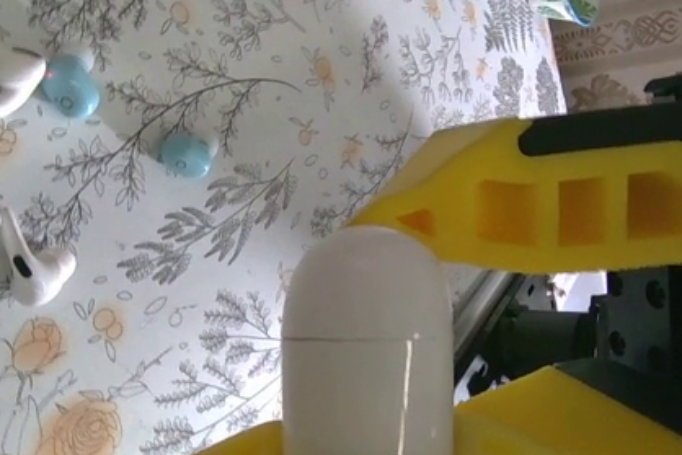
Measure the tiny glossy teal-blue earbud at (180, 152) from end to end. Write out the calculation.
Real size ≈ 2.0 cm
Opposite edges: (162, 147), (211, 162)
Size in the image = √((211 − 162)² + (162 − 147)²) = 51 px
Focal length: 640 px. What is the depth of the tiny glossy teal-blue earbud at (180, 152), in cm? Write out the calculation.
Distance from the camera = focal length × real size ÷ size in the image = 640 × 2.0 ÷ 51 = 25.1 cm
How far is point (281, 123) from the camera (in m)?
0.317
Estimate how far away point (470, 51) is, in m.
0.487
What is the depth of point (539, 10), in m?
0.547
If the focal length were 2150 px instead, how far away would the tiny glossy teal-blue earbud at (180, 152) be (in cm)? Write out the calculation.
Distance from the camera = focal length × real size ÷ size in the image = 2150 × 2.0 ÷ 51 = 84.3 cm
